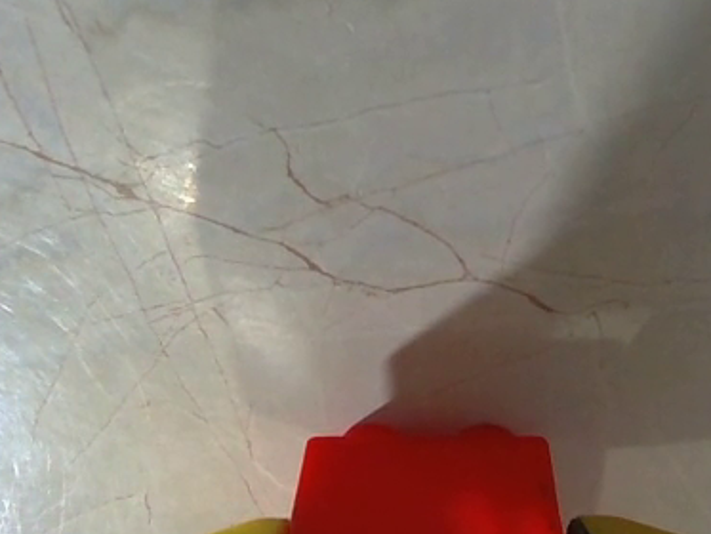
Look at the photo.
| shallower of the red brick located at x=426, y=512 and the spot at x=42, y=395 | The red brick located at x=426, y=512 |
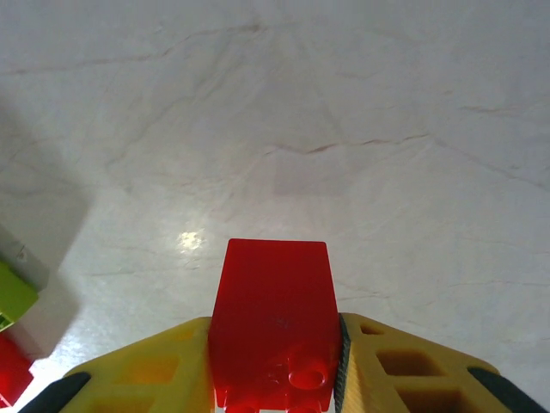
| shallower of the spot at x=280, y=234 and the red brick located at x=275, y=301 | The red brick located at x=275, y=301 |
